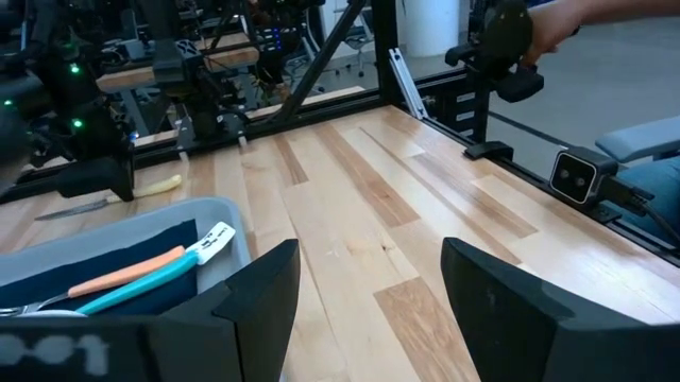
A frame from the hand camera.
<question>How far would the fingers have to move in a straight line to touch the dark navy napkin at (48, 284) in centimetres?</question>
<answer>41.1 centimeters.</answer>
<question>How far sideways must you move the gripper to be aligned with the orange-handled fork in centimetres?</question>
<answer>Left: 22.5 centimeters.</answer>
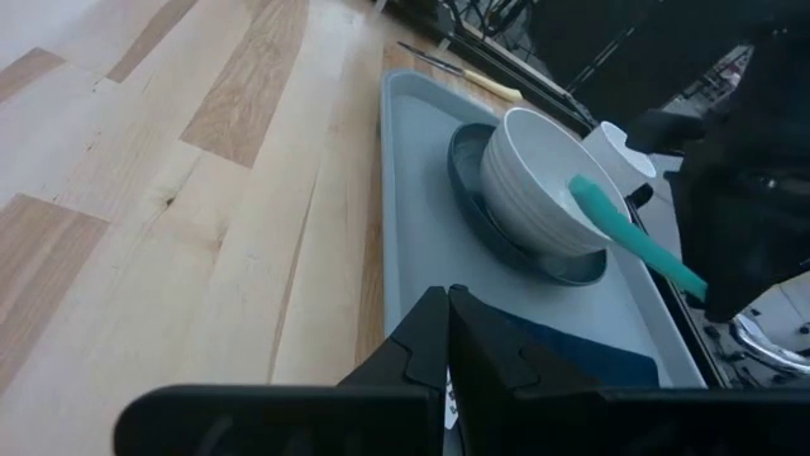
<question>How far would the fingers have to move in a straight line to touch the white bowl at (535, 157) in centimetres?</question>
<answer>34.6 centimeters.</answer>
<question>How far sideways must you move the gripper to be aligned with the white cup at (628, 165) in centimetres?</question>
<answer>Right: 23.2 centimeters.</answer>
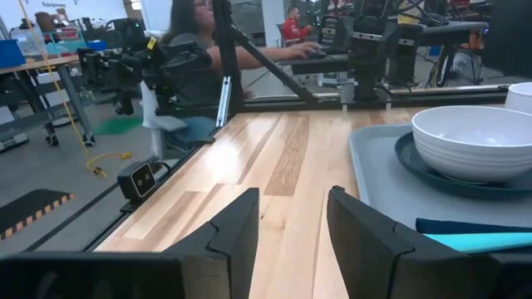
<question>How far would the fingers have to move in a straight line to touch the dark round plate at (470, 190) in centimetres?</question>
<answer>32.0 centimeters.</answer>
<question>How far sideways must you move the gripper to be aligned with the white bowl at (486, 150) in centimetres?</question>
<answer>Right: 23.7 centimeters.</answer>
